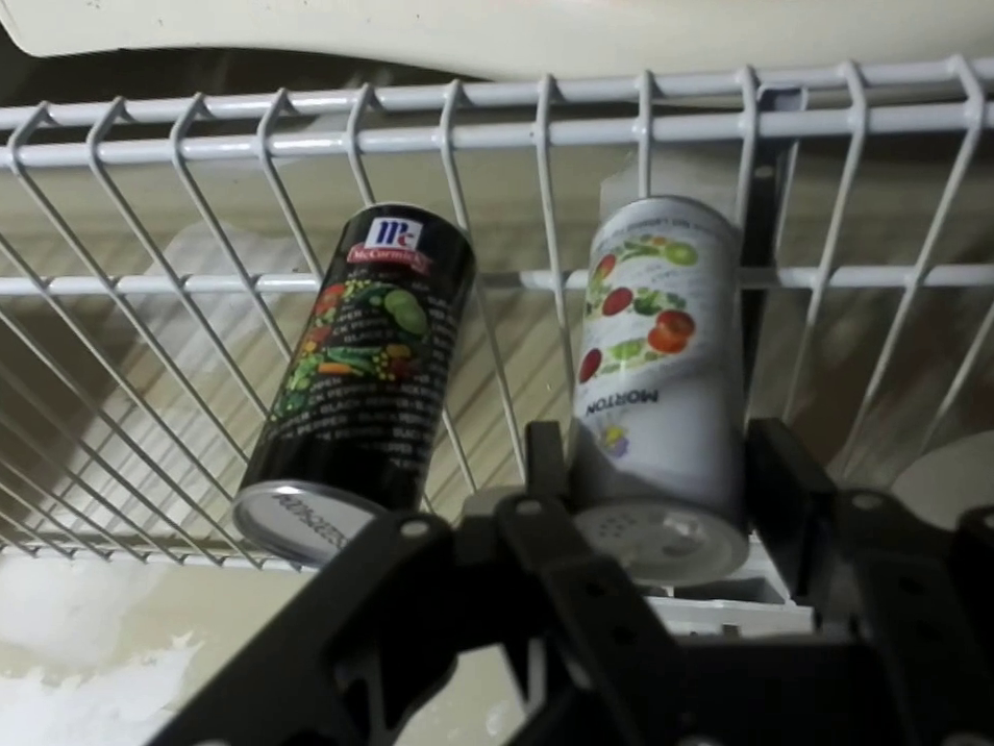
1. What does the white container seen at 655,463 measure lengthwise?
In real life, the white container seen at 655,463 is about 9.4 cm long.
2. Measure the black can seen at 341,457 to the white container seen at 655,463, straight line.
The Euclidean distance from the black can seen at 341,457 to the white container seen at 655,463 measures 6.7 cm.
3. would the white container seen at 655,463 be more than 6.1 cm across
no
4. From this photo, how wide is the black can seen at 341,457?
The black can seen at 341,457 is roughly 3.7 cm across.
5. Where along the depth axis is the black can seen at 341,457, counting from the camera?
The depth of the black can seen at 341,457 is 16.5 cm.
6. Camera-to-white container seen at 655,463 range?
The white container seen at 655,463 has a depth from the camera of 15.3 cm.
